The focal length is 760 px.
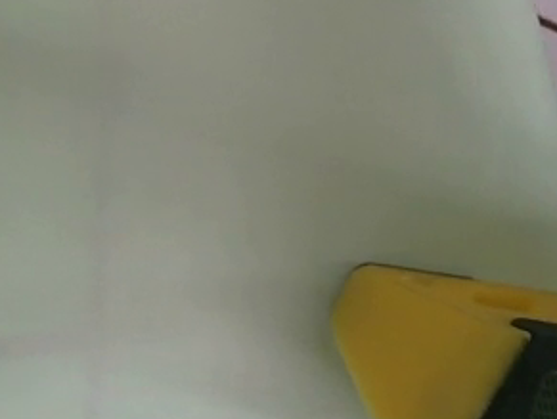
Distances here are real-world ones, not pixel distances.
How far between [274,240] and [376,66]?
0.065 metres

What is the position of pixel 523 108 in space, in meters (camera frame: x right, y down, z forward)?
(0.089, -0.038, 0.294)

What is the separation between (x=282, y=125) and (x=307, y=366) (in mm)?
60

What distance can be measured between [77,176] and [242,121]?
0.048 metres

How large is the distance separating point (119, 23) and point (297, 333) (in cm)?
8.8

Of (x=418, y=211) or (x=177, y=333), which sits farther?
(x=418, y=211)

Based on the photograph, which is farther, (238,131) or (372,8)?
(372,8)

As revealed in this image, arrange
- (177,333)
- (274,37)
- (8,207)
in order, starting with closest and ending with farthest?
1. (8,207)
2. (177,333)
3. (274,37)

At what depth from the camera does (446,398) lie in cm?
13.1

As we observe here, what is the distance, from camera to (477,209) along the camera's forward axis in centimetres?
26.4

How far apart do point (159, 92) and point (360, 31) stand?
78 mm

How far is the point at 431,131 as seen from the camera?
24.2cm

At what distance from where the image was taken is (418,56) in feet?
0.774

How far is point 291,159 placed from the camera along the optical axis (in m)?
0.189

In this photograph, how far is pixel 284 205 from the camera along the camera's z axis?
187 mm

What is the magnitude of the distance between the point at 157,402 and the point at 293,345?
4.4 cm

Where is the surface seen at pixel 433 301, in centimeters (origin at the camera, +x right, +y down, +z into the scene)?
(2.6, 1.5, 13.8)

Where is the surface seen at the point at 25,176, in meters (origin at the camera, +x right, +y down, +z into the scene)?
(-0.045, -0.006, 0.130)

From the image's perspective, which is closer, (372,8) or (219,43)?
(219,43)

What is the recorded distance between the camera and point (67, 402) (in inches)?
5.47

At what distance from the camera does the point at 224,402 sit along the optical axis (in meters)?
0.171

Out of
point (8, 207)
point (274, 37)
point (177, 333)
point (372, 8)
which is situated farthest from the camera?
point (372, 8)

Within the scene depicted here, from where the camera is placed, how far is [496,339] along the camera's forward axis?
125mm
